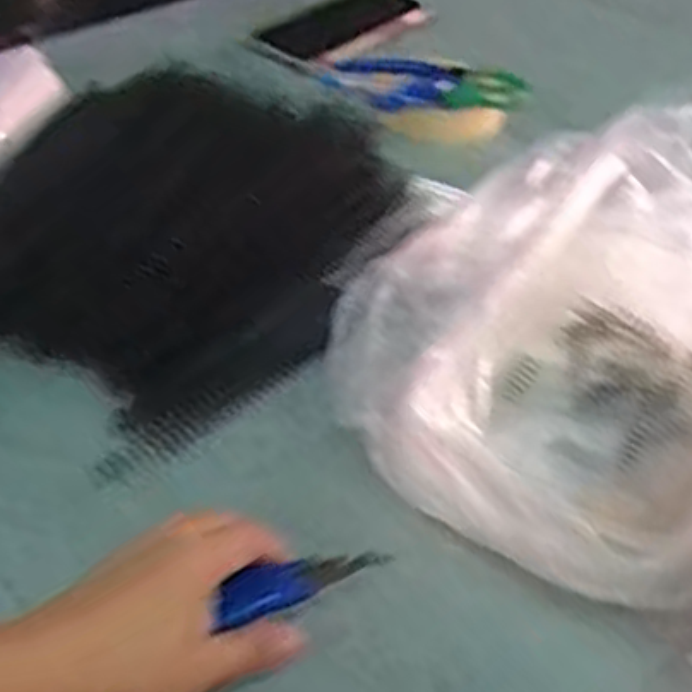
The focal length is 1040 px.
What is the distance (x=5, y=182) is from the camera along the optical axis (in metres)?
0.744

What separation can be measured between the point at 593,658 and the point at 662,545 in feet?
0.223

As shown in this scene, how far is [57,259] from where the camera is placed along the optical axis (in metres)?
0.681

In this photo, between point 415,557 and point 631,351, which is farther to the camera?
point 631,351

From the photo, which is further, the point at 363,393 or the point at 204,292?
the point at 204,292

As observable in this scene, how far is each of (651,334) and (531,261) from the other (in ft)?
0.388

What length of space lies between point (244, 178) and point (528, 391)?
0.853 ft

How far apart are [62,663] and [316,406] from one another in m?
0.235

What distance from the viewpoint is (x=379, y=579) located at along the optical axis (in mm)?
533

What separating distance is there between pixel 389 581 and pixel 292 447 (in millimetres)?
106

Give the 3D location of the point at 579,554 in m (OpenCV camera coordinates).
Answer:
(0.110, 0.098, 0.478)

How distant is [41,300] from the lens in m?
0.690

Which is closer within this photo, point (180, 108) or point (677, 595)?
point (677, 595)

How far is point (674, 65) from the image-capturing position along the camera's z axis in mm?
1266

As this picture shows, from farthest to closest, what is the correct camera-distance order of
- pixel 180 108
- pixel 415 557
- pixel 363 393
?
pixel 180 108
pixel 363 393
pixel 415 557

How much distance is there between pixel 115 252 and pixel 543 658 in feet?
1.234

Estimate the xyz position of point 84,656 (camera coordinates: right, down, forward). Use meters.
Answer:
(-0.103, 0.123, 0.415)

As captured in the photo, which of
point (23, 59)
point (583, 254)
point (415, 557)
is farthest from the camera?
point (23, 59)

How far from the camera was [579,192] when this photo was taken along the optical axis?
0.609 metres

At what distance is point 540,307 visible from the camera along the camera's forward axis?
0.668 m

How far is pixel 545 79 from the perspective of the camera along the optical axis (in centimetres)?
129.9

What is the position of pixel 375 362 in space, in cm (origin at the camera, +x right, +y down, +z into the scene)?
(1.8, 1.0, 61.2)

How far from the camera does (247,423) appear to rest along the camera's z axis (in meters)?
0.615
